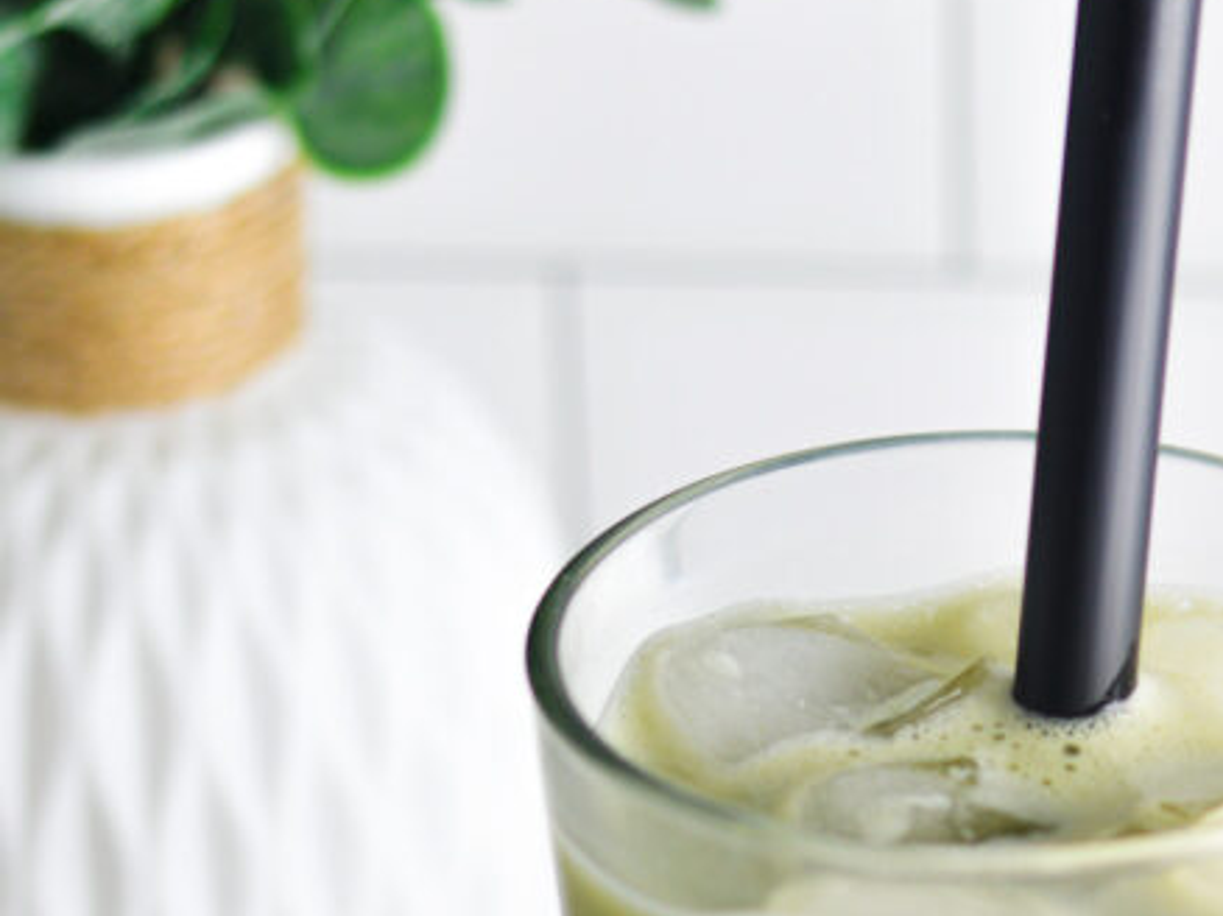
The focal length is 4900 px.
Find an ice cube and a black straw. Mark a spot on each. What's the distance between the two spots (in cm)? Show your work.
Ice cube: pixel (769, 685), depth ≈ 49.4 cm
Black straw: pixel (1109, 261), depth ≈ 46.2 cm
Offset across the image ≈ 5.0 cm
Depth offset = 49.4 - 46.2 = 3.2 cm
Total distance = √(offset across the image² + depth offset²) = √(5.0² + 3.2²) = 5.9 cm
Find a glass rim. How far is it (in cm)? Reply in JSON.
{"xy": [995, 847], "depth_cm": 45.0}
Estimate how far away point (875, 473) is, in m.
0.525
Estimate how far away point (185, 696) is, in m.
0.625
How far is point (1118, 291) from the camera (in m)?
0.463
